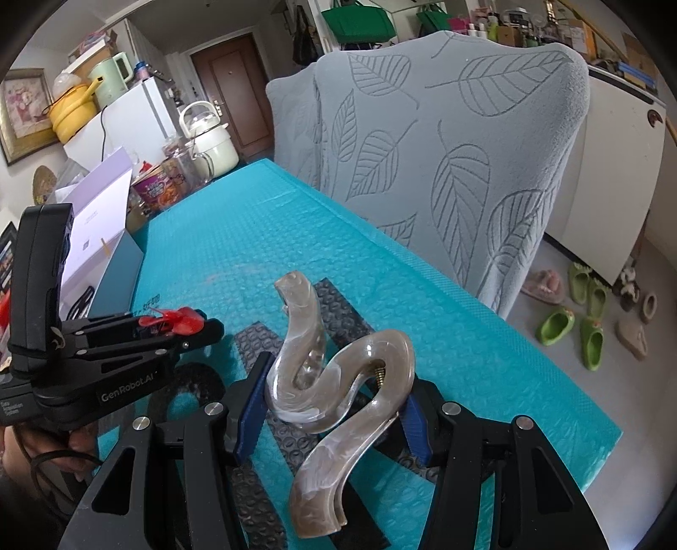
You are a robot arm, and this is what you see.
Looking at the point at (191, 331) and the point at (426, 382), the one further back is the point at (191, 331).
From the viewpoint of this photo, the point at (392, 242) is 19.8 cm away.
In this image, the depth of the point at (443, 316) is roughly 14.5 cm.
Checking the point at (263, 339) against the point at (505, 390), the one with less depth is the point at (505, 390).
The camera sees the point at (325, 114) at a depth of 39.7 cm.
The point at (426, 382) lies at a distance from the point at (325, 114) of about 46.9 cm.
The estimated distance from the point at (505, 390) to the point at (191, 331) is 19.0 cm.
